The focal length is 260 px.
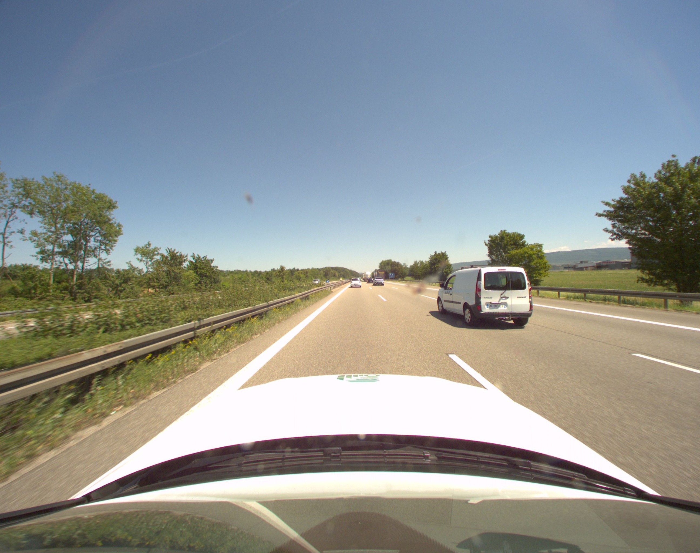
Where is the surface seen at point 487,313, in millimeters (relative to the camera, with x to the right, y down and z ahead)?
(3450, 989, 6842)

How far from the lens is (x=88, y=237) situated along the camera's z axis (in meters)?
25.7

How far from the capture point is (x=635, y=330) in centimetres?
695

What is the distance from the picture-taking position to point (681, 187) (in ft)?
45.8

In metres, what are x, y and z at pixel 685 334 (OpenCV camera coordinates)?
(8.03, 1.43, 6.37)

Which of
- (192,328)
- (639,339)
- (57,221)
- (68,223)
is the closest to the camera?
(192,328)

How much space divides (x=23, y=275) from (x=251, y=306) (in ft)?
89.3

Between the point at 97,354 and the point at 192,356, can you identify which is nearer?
the point at 97,354

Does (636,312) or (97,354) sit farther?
(636,312)

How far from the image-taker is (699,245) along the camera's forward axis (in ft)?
45.1

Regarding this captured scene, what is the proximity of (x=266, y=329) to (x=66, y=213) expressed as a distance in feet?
109

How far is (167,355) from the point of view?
4.49m

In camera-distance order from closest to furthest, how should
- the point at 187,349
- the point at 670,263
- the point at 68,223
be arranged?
the point at 187,349 → the point at 670,263 → the point at 68,223

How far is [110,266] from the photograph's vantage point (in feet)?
94.0

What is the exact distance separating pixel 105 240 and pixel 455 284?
3378 cm

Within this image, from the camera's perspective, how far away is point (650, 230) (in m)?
14.8

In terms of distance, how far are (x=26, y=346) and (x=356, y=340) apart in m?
5.34

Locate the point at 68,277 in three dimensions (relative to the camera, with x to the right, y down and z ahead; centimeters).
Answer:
(-2798, 22, 2555)

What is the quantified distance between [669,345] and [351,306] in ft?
35.7

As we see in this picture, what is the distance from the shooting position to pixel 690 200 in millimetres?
15103

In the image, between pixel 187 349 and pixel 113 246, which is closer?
pixel 187 349

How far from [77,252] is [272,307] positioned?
27.8m

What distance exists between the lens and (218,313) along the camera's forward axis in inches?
246
